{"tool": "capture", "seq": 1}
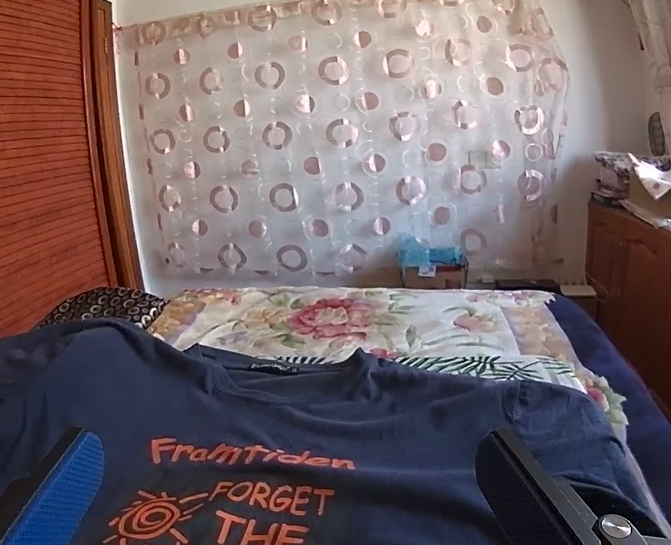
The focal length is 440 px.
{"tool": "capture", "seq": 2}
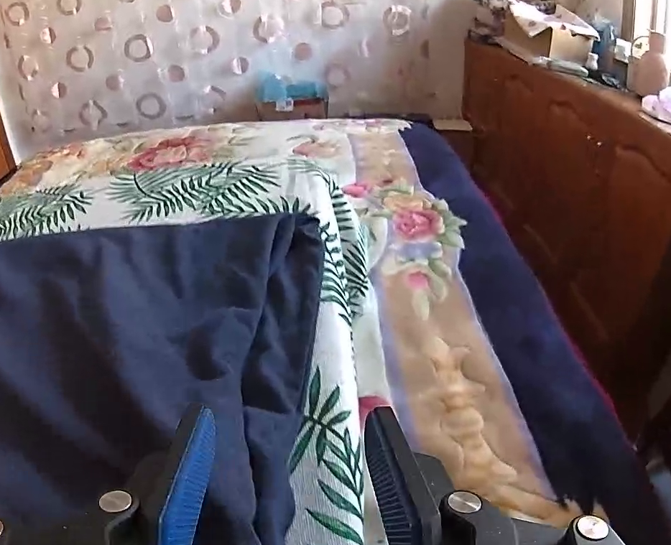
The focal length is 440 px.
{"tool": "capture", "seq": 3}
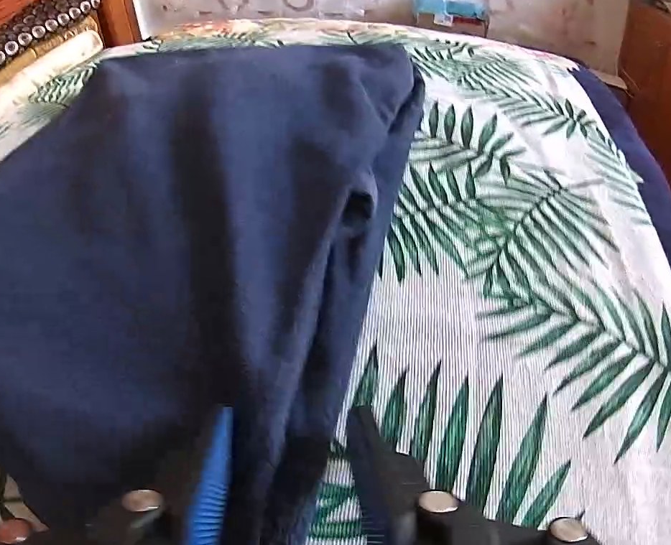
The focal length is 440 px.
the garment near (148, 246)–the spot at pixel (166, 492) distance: 0.14 m
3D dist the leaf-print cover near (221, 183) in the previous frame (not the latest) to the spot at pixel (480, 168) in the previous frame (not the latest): 1.76 m
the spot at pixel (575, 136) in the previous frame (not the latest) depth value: 1.27 m
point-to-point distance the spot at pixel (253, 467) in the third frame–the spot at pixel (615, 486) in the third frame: 0.13 m
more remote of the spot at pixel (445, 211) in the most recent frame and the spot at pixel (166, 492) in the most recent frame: The spot at pixel (445, 211) in the most recent frame
